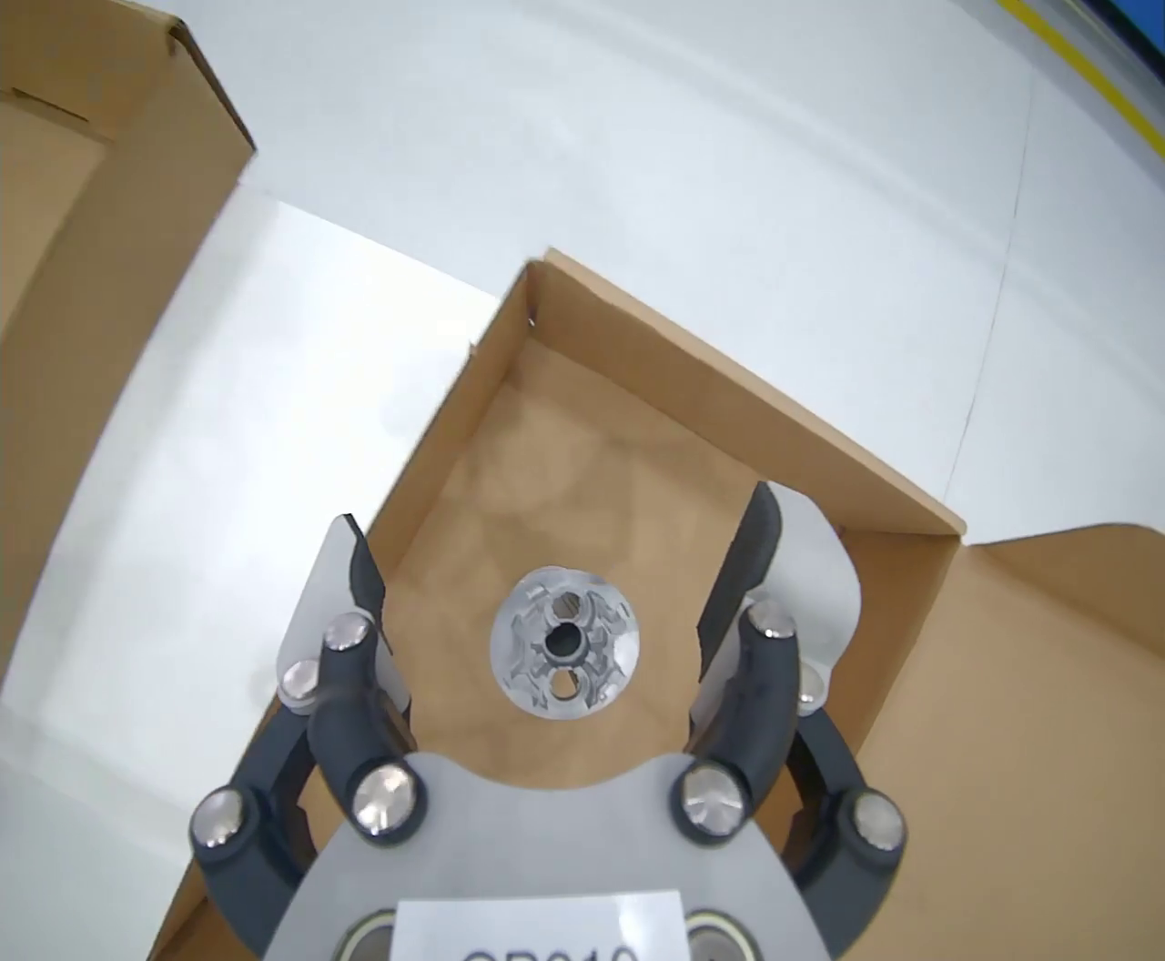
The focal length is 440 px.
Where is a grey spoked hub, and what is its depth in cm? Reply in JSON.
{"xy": [564, 639], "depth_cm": 16.8}
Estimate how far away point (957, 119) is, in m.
0.37
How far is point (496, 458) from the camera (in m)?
0.22
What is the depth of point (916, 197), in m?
0.35
